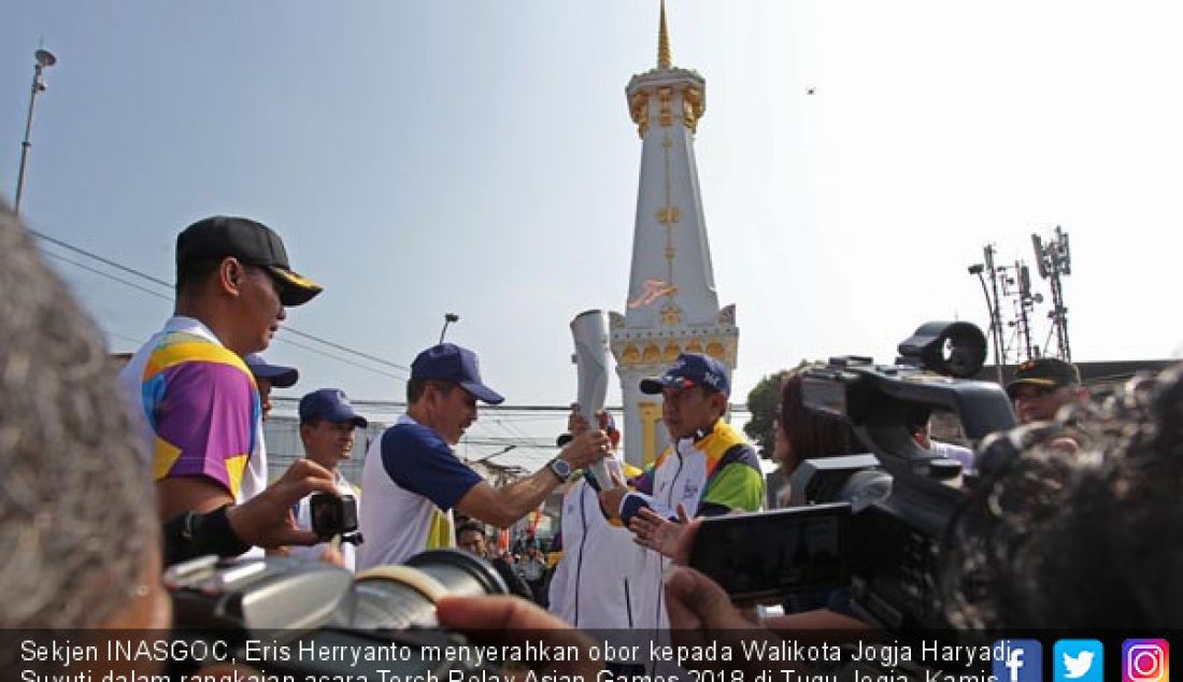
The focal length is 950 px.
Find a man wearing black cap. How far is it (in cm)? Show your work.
Pixel: (213, 365)
Edge pixels: (182, 512), (241, 218)
Apparent span = sqrt((241 - 182)^2 + (512 - 218)^2) = 300 px
Actual span: about 48.7 cm
Distance from the camera = focal length * actual span / apparent span = 950 * 48.7 / 300 = 154.2 cm
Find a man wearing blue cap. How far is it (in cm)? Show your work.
Pixel: (687, 467)
Edge pixels: (642, 625), (716, 360)
Apparent span = sqrt((716 - 642)^2 + (625 - 360)^2) = 275 px
Actual span: about 81.0 cm
Distance from the camera = focal length * actual span / apparent span = 950 * 81.0 / 275 = 279.8 cm
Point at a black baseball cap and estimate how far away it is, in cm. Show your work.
Pixel: (245, 250)
Edge pixels: (185, 228), (322, 288)
Apparent span = sqrt((322 - 185)^2 + (288 - 228)^2) = 150 px
Actual span: about 27.0 cm
Distance from the camera = focal length * actual span / apparent span = 950 * 27.0 / 150 = 171.0 cm
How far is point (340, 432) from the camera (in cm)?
318.3
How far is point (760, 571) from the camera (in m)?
1.200
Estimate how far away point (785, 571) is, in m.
1.204
